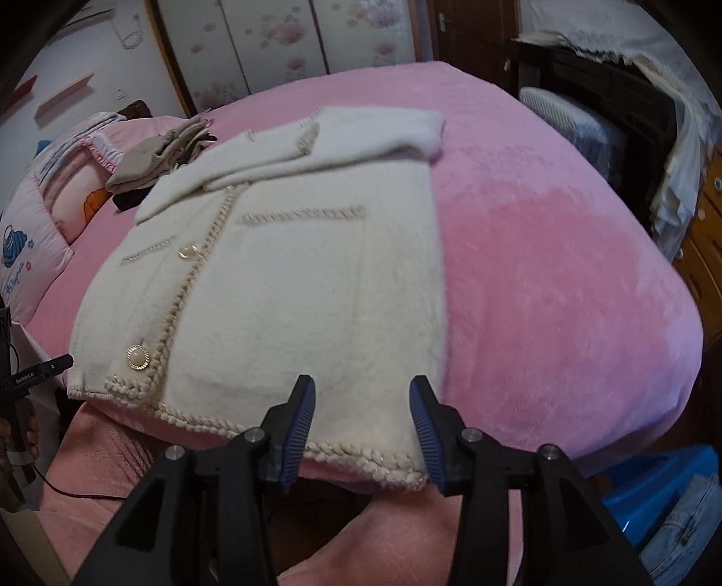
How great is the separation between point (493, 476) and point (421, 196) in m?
0.252

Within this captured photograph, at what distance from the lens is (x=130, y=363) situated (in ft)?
0.609

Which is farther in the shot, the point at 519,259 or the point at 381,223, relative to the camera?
the point at 381,223

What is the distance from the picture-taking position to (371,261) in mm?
211

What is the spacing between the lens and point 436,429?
0.081m

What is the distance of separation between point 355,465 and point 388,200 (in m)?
0.227

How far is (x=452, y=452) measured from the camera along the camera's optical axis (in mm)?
71

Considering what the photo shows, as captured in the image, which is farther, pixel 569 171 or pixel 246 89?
pixel 246 89

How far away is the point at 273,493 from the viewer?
6.1cm

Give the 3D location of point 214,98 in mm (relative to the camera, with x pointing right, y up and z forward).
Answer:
(-1353, 1951, 1701)

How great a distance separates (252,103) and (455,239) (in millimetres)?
1319

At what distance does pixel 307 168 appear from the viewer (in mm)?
331

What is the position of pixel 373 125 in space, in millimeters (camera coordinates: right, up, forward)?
(19, 299, 376)

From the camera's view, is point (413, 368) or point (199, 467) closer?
point (199, 467)

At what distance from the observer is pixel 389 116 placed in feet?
1.295

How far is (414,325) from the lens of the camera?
176 mm

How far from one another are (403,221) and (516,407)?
0.174 meters
